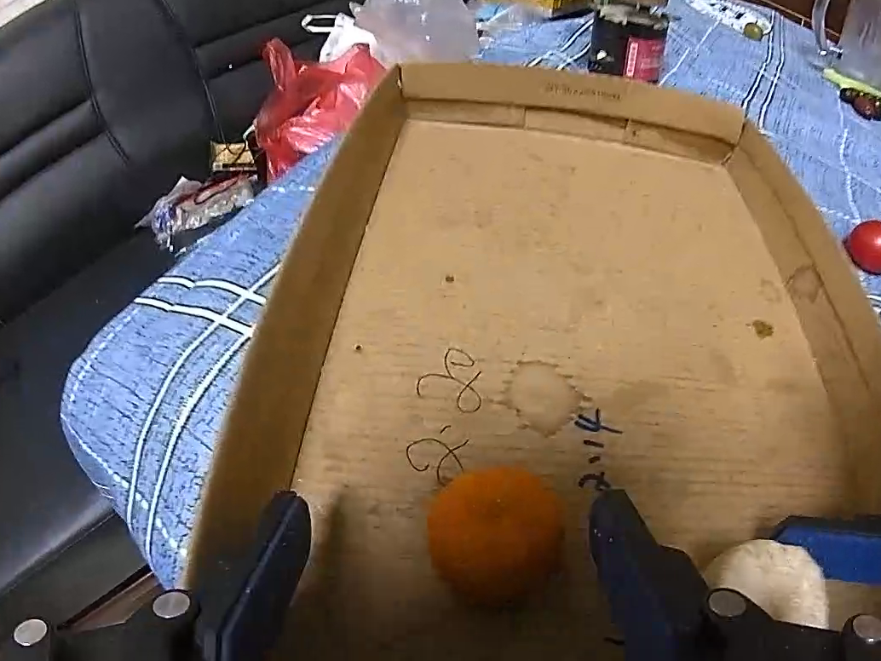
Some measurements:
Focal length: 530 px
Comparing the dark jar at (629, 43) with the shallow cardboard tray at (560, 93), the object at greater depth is the dark jar.
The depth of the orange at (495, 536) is 4 inches.
